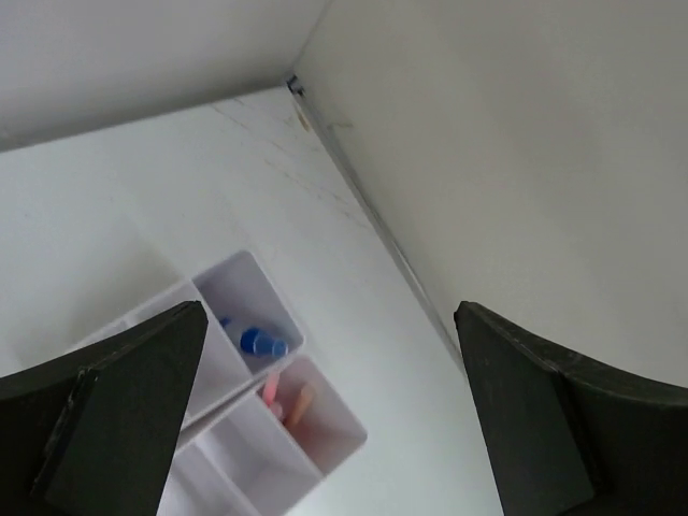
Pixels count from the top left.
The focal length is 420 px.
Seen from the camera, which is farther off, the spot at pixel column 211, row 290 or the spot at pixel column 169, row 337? the spot at pixel column 211, row 290
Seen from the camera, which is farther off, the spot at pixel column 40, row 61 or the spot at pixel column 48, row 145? the spot at pixel column 48, row 145
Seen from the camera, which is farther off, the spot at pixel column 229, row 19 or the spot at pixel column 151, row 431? the spot at pixel column 229, row 19
